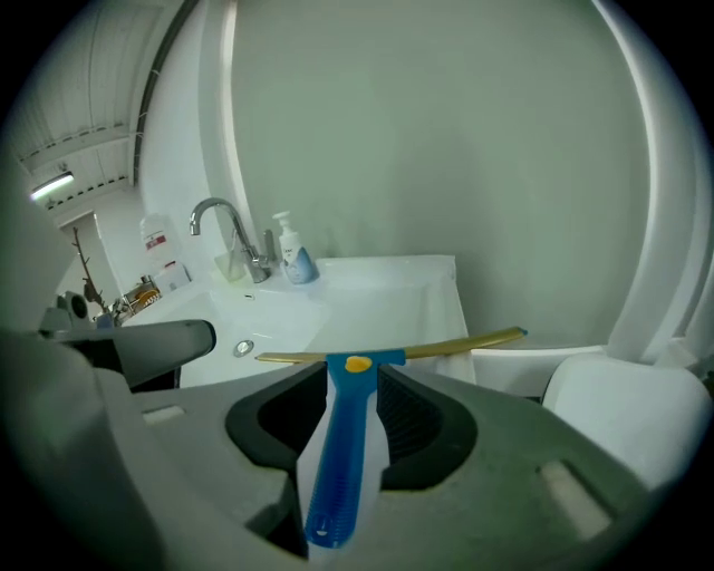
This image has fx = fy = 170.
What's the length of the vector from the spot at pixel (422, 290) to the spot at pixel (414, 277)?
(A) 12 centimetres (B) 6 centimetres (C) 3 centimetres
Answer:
(C)
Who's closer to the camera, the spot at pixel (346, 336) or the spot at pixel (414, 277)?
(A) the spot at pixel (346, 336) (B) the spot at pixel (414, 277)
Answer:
(A)
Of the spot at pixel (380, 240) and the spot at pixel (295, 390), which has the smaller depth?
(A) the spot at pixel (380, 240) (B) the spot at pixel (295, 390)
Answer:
(B)
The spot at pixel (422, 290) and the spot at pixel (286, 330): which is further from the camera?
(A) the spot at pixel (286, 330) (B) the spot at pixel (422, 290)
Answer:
(A)
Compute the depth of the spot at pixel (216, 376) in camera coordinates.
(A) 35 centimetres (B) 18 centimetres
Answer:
(A)
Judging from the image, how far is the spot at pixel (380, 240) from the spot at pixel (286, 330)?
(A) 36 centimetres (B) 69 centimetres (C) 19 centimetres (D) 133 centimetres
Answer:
(A)
